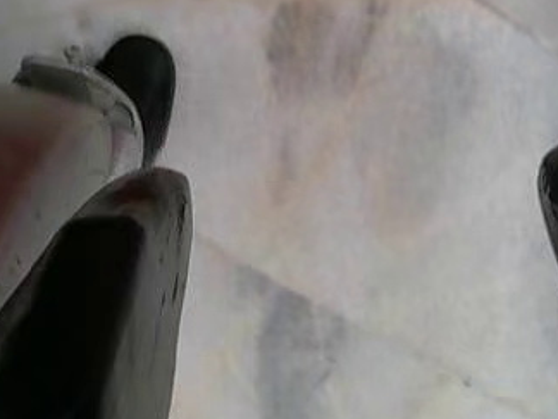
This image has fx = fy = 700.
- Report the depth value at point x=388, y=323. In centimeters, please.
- around 70.9 centimeters
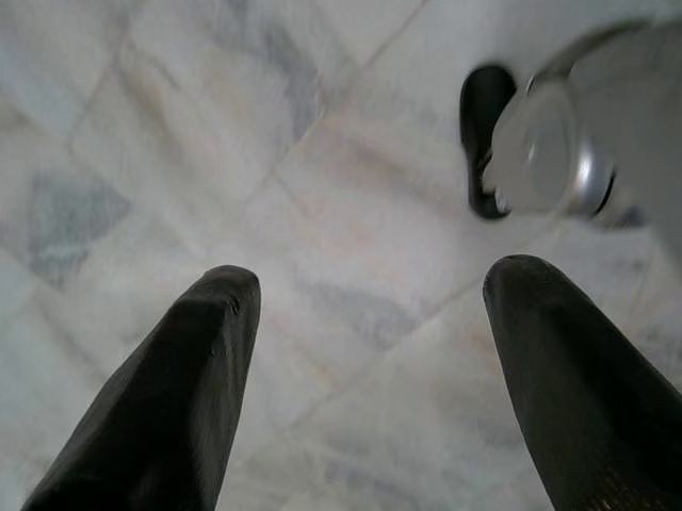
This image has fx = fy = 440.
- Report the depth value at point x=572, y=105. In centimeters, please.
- around 21.2 centimeters
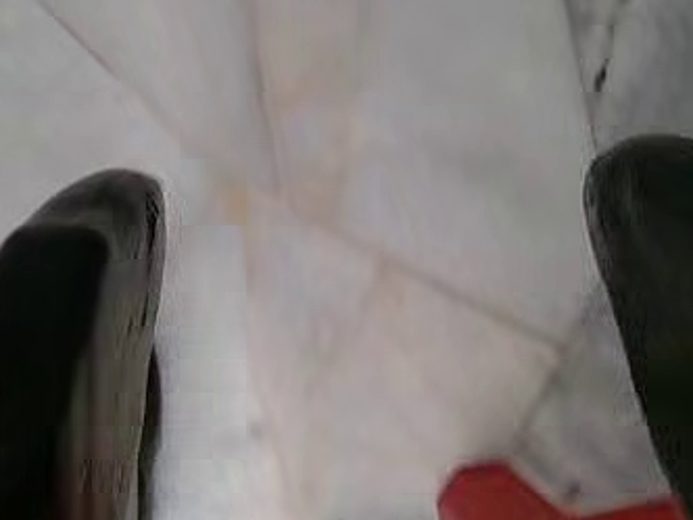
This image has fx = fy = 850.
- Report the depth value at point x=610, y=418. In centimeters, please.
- around 73.9 centimeters
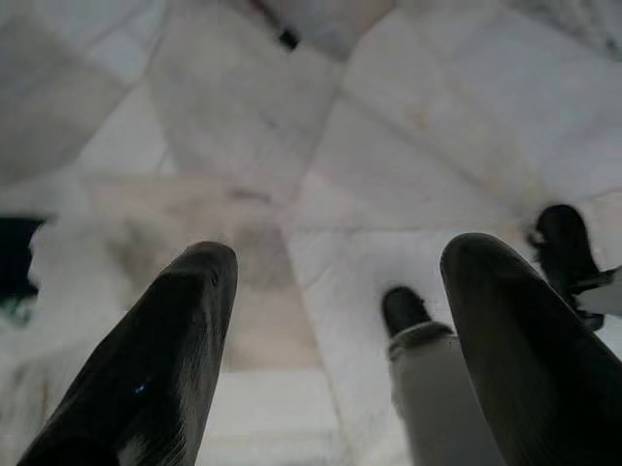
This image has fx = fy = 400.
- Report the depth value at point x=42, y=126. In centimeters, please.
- around 82.5 centimeters
